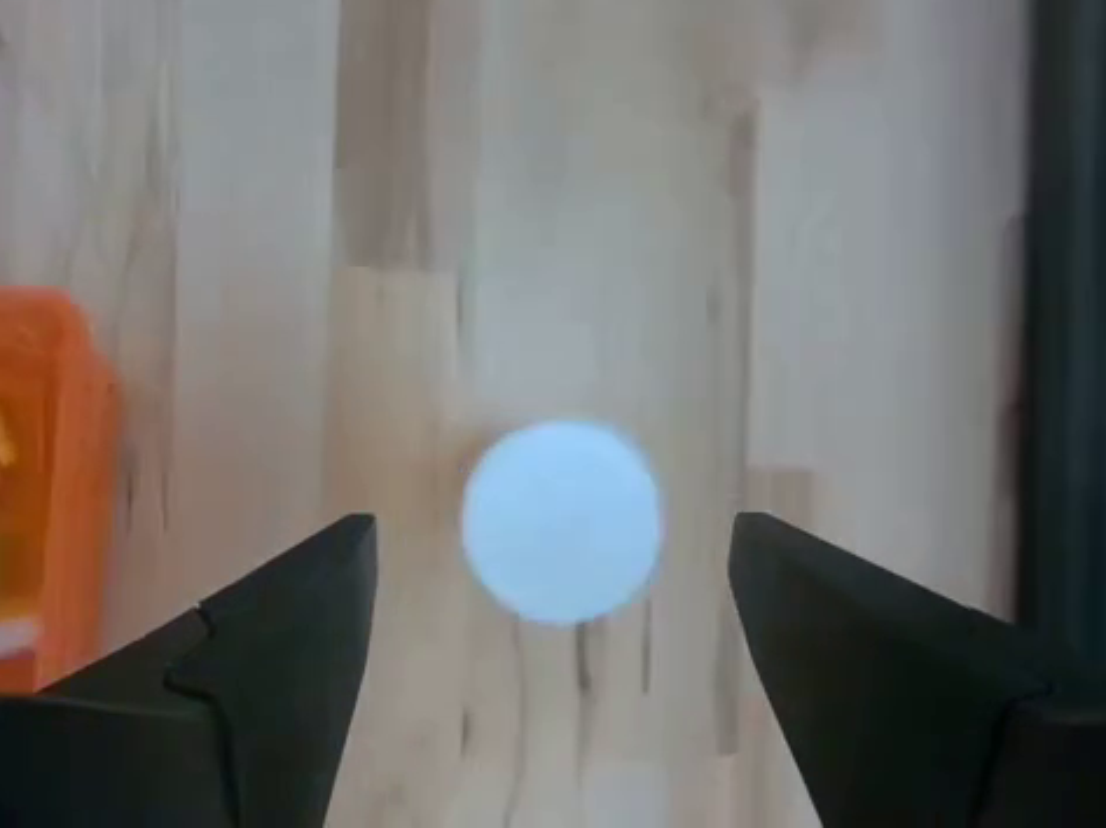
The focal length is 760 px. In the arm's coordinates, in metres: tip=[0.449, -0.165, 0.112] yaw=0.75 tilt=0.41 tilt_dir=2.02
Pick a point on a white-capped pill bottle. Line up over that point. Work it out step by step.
White-capped pill bottle: pixel (557, 522)
Where the gripper would land: (501, 505)
Error right in the picture ≈ 0.011 m
Error up in the picture ≈ -0.004 m
Picture right, in the arm's axes = (cos(yaw), sin(yaw)) = (cos(0.75), sin(0.75)) = (0.732, 0.682)
Picture up, in the arm's axes = (-sin(yaw), cos(yaw)) = (-0.682, 0.732)
Move = error right * picture right + error up * picture up = 0.011 * (0.732, 0.682) + (-0.004) * (-0.682, 0.732) = (0.011, 0.005) m
Target = tip + move = (0.449, -0.165) + (0.011, 0.005) = (0.460, -0.160) m
Distance to move = sqrt(0.011^2 + 0.005^2) = 0.012 m
Lined up already (within 0.02 m)? 0.012 < 0.02, so yes
